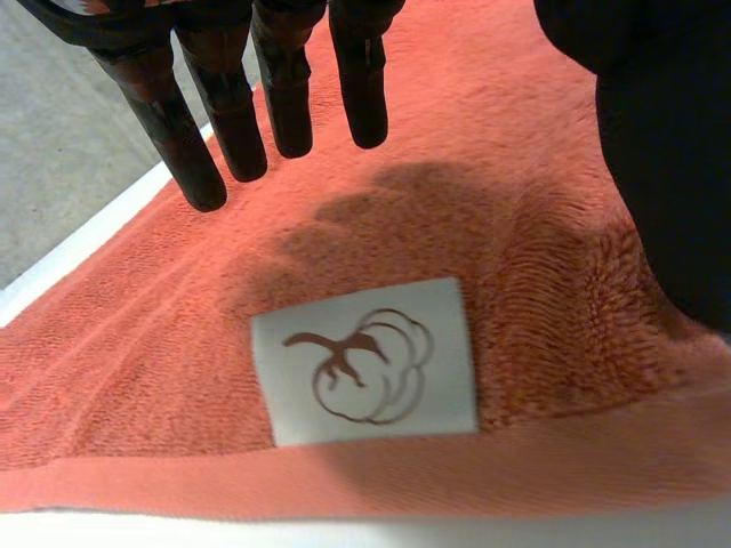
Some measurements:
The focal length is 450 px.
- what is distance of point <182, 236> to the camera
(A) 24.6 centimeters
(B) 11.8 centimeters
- A
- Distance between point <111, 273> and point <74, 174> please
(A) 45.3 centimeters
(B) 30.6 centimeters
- A
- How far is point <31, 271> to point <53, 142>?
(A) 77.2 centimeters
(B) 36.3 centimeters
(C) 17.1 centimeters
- C
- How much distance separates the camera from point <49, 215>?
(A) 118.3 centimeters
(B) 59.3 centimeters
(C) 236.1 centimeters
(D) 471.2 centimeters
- B
